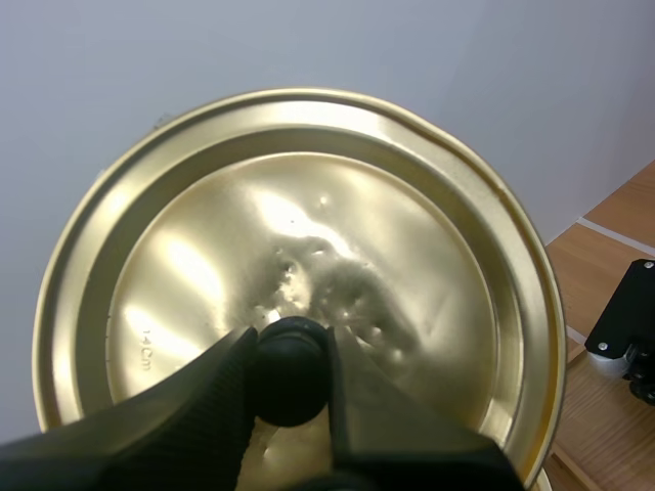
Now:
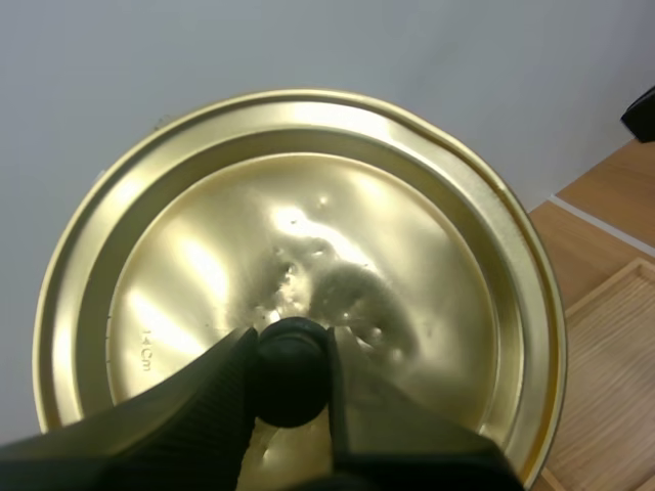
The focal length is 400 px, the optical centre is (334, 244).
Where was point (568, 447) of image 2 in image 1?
[614, 461]
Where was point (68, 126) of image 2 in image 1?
hidden
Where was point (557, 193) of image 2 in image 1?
[585, 215]
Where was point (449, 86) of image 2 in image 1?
[465, 132]
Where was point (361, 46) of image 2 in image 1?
hidden
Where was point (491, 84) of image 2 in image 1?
[504, 125]
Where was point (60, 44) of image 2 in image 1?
hidden
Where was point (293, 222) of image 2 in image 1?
moved
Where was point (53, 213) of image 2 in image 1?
hidden
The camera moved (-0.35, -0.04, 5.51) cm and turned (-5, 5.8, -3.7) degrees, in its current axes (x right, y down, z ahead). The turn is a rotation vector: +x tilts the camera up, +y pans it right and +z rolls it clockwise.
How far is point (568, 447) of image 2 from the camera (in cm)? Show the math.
Match in image 1: (614, 461)
Lens distortion: small
Without the rotation = (614, 461) rotated by (5, -5.8, 3.7) degrees = (536, 421)
Parallax in x = 536 − 568 = -32 px
Pixels from centre = 536 − 334 = 202 px
Depth = (focal length × move right − pixels from centre × move ahead) / parallax = (400 × (-0.35) − 202 × 5.51) / (-32) = (-140 − 1113.02) / (-32) = -1253.02 / (-32) = 39.2 cm
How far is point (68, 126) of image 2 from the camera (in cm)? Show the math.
Match in image 1: hidden, so can't triangulate
Estimated depth ≈ 25.2 cm
